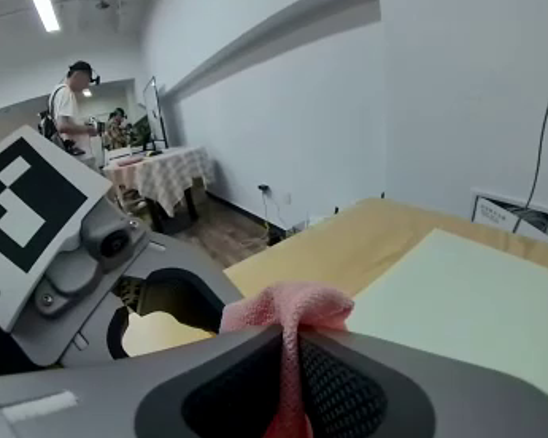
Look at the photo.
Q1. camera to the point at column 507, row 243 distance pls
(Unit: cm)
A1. 30.4 cm.

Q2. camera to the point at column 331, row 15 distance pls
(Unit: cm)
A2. 87.6 cm.

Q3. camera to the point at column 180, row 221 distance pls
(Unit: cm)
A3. 250.7 cm.

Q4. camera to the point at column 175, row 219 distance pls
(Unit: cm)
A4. 253.8 cm.

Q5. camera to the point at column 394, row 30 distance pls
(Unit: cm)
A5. 62.0 cm.

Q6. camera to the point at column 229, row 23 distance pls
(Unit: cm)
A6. 128.0 cm.

